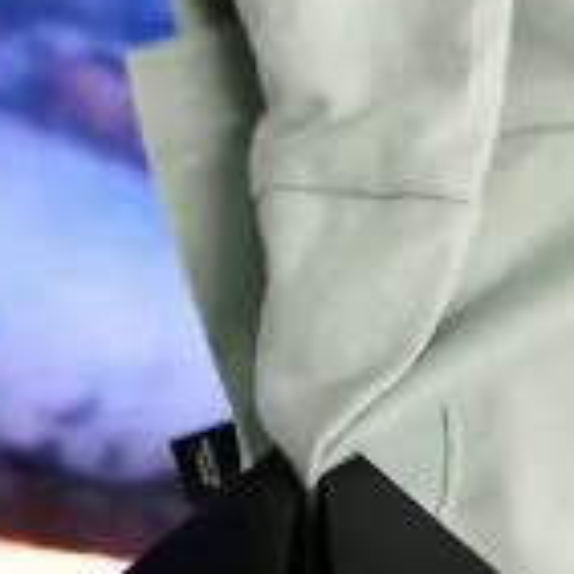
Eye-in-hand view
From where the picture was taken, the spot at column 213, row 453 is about 0.25 m away.
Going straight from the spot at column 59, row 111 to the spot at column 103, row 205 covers 0.02 m.
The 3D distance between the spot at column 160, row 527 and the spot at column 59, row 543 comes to 0.03 m.
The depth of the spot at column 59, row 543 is 0.25 m.
